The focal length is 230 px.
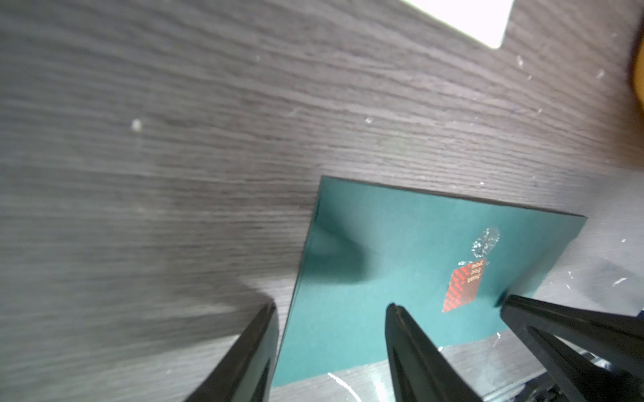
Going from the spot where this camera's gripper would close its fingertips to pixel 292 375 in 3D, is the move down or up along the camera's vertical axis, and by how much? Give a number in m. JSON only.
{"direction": "down", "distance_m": 0.038}

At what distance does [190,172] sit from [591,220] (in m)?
0.27

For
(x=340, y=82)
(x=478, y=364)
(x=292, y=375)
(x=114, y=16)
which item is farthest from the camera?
(x=478, y=364)

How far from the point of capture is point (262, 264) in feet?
0.27

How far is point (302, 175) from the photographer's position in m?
0.07

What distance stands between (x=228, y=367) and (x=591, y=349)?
0.611 feet

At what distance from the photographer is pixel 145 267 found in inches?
2.69

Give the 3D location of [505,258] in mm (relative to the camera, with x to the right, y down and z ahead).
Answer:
(119, 40, 150)

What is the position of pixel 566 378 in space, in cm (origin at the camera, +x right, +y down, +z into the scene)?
(14.5, 10.5, 13.6)

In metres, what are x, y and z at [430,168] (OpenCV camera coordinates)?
(0.043, -0.010, 0.094)

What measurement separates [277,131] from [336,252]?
5.2 centimetres

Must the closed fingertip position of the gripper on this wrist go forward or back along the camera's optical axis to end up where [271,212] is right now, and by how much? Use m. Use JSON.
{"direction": "back", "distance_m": 0.019}

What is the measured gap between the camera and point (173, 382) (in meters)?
0.09

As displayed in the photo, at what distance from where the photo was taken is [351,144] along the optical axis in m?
0.08

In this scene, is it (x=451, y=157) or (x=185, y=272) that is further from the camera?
(x=451, y=157)

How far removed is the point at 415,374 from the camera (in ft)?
0.21

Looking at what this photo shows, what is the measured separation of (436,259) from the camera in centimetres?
12.2

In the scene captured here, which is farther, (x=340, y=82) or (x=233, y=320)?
(x=233, y=320)

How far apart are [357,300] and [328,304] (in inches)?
0.63

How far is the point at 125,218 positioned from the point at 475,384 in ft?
1.10

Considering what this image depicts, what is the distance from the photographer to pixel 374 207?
0.09 meters

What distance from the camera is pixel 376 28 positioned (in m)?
0.07

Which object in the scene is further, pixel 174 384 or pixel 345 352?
pixel 345 352

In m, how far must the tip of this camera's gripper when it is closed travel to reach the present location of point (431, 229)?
0.06

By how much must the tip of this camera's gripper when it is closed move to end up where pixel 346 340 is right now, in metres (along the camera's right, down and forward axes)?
(0.011, 0.024, 0.027)

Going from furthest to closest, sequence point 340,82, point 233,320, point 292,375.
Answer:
1. point 292,375
2. point 233,320
3. point 340,82

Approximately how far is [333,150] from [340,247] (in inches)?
1.53
